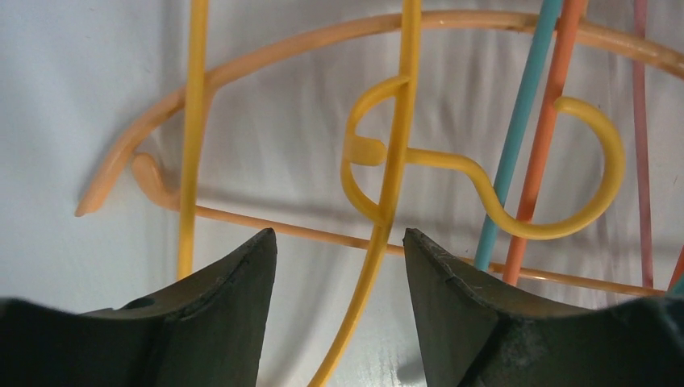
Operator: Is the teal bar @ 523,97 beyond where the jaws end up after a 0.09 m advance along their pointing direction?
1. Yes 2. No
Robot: 2.
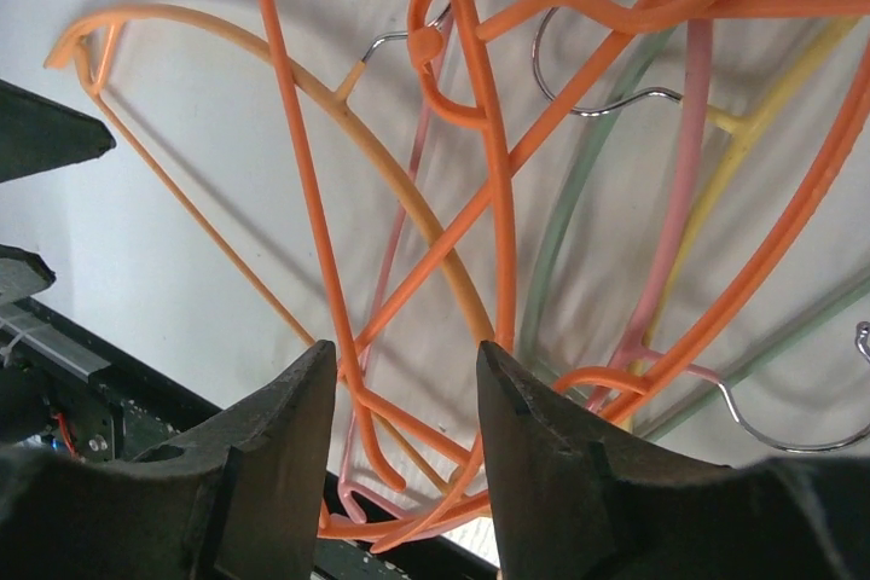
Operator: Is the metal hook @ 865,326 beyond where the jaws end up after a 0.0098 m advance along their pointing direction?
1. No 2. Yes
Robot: 2.
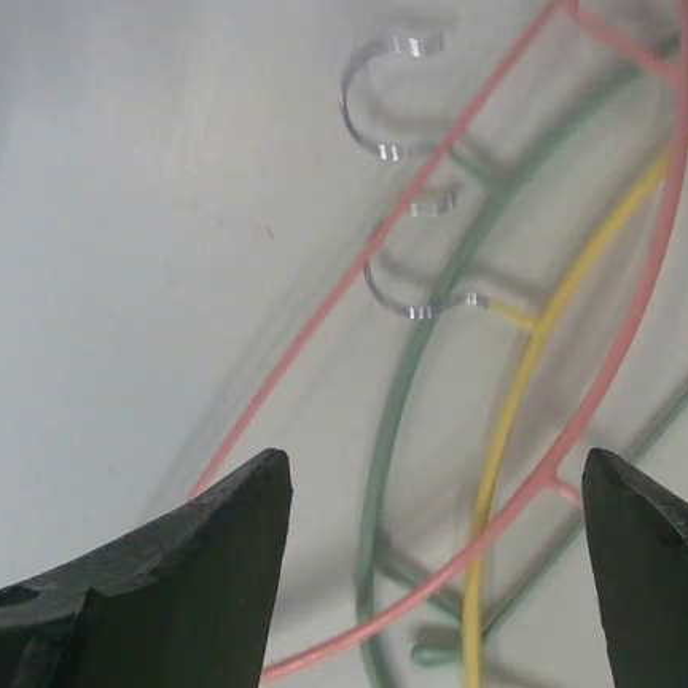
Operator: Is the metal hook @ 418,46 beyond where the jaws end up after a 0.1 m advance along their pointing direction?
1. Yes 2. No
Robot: 1.
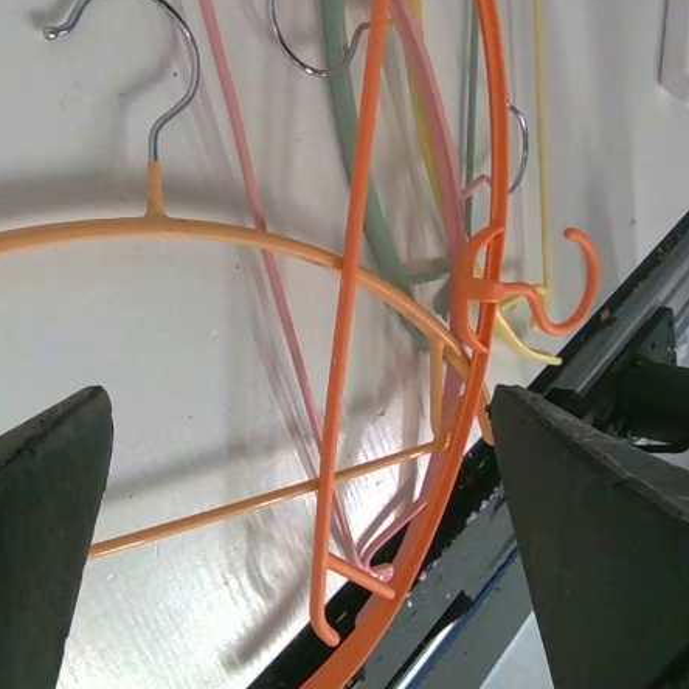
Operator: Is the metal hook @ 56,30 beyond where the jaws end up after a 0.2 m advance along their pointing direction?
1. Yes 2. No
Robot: 2.
